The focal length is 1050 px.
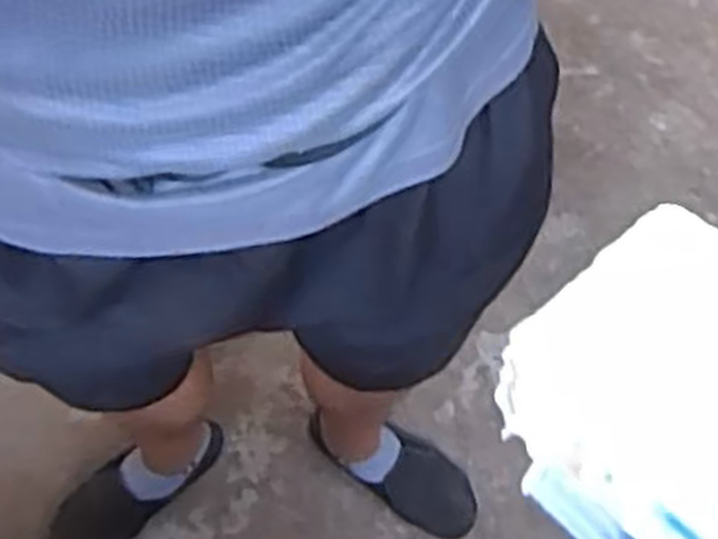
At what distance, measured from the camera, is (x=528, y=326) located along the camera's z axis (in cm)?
39.8

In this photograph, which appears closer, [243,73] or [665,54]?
[243,73]

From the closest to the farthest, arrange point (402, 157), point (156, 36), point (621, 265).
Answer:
point (156, 36)
point (621, 265)
point (402, 157)

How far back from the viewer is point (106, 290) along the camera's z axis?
57.4cm

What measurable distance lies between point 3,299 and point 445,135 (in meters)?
0.25

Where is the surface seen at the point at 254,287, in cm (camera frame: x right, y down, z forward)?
(-5.8, 1.1, 60.1)

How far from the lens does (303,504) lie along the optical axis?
1367 mm

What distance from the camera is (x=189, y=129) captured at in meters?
0.37

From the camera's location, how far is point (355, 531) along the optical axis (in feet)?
4.42

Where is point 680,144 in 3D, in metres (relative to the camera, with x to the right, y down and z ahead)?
(0.476, -0.186, 1.540)

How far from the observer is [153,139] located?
1.216ft

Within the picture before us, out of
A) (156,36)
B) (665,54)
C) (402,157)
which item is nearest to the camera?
(156,36)

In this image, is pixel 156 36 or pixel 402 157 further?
pixel 402 157

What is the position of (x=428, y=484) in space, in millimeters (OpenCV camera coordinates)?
(87, 267, 1295)

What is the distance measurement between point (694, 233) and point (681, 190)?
1135mm

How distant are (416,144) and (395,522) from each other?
91.8 centimetres

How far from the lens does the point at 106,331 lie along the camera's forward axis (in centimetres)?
61.2

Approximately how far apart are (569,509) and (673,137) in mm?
1150

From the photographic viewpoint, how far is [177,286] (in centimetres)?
58.7

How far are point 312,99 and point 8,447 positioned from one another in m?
1.18

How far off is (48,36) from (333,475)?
1114 mm

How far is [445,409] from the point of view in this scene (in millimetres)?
1392
